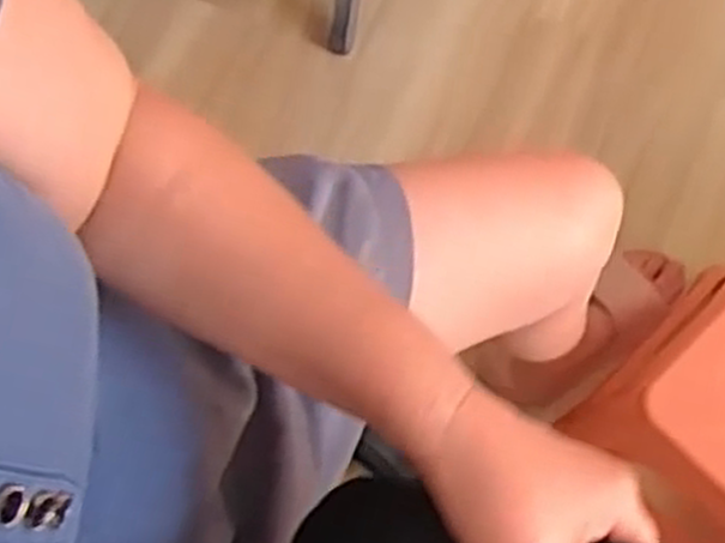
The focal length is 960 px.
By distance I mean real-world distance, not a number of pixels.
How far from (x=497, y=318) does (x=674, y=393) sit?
0.661 ft

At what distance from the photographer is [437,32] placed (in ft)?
4.009

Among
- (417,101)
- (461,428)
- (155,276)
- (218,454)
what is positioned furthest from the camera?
(417,101)

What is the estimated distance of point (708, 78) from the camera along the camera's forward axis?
1.407 m

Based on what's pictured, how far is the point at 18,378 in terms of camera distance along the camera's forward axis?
0.272 metres

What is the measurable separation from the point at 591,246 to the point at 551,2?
680 millimetres

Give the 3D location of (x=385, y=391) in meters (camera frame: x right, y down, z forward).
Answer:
(0.008, 0.043, 0.346)

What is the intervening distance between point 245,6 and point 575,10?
40.5 cm

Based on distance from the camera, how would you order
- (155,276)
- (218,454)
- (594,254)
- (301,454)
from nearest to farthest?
(155,276)
(218,454)
(301,454)
(594,254)

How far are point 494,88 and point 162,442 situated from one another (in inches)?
33.77

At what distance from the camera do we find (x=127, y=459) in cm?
39.4

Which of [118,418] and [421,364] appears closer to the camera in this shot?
[421,364]

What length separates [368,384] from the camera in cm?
34.9

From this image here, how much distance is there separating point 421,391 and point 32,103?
0.156 metres

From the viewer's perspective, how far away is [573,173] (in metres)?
0.602

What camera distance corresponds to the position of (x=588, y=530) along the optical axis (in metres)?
0.342

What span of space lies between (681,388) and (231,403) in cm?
41.0

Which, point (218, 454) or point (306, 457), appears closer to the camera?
point (218, 454)

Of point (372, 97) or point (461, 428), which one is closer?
point (461, 428)

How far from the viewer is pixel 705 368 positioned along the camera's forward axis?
0.738 metres

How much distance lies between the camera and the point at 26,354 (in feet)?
0.912

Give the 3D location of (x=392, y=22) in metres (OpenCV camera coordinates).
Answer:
(0.040, -0.310, 1.234)

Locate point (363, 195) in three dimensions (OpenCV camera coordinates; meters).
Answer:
(0.001, -0.042, 0.555)
